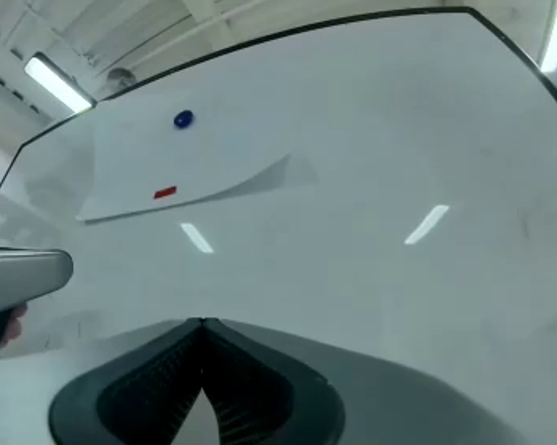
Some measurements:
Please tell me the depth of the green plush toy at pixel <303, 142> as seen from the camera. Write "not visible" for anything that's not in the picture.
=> not visible
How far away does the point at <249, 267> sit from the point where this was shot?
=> about 8.0in
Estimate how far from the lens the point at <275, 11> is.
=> about 46.4in
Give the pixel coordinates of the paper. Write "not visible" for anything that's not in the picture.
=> <154, 158>
